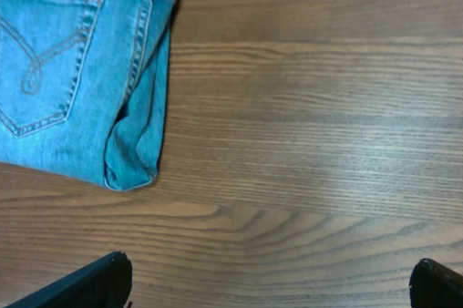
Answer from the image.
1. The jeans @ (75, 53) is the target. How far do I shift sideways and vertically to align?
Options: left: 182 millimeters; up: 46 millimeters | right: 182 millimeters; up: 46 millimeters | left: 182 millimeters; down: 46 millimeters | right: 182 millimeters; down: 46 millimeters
left: 182 millimeters; up: 46 millimeters
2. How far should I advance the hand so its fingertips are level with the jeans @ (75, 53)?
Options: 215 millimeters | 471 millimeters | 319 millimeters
215 millimeters
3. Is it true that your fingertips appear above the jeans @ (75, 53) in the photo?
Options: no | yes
no
